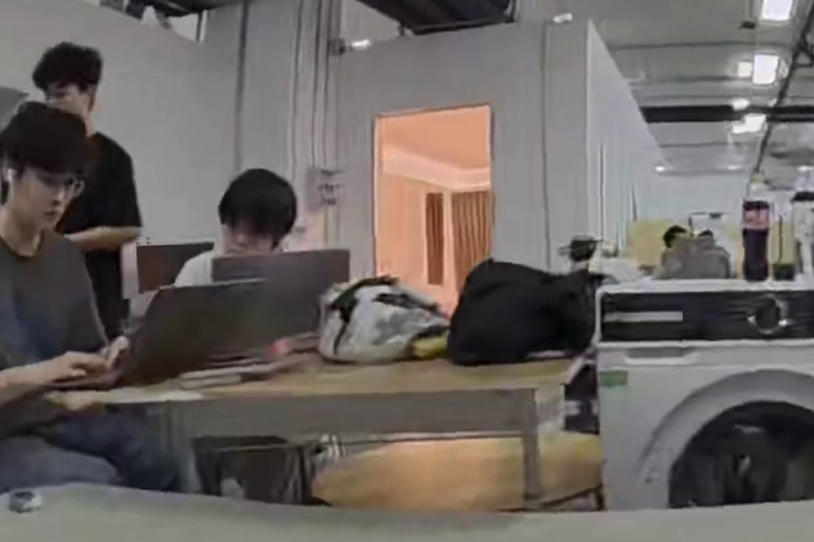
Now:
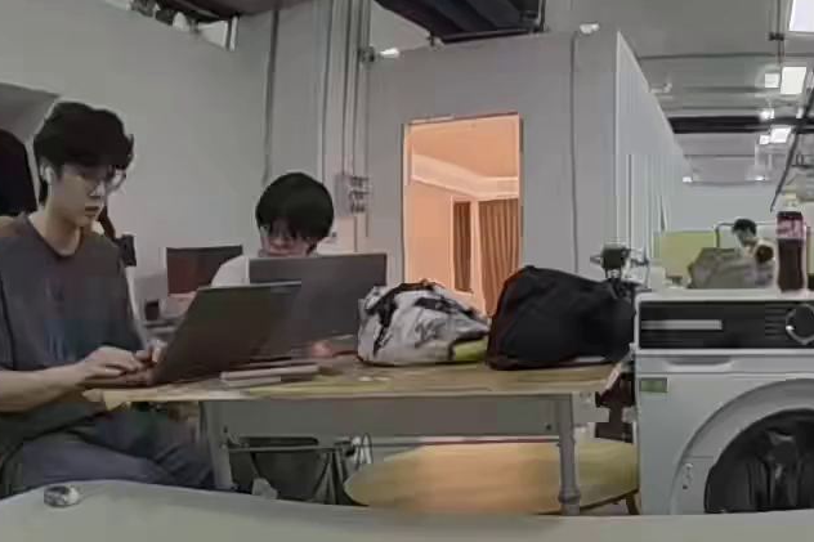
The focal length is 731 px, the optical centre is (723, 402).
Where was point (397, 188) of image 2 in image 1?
[367, 181]
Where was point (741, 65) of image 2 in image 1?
[713, 53]
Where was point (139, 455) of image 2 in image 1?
[105, 456]
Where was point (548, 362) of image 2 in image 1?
[506, 357]
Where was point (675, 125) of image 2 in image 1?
[647, 115]
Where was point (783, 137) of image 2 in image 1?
[756, 125]
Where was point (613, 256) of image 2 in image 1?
[581, 248]
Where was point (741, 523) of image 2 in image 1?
[715, 517]
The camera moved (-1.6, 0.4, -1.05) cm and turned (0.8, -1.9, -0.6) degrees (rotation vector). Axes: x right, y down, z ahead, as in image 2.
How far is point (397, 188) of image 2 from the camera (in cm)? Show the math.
In image 1: (367, 181)
Lens distortion: too large to triangulate
Estimated depth ~ 581.7 cm
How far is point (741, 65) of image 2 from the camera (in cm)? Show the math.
In image 1: (713, 53)
Lens distortion: too large to triangulate
Estimated depth ~ 778.2 cm
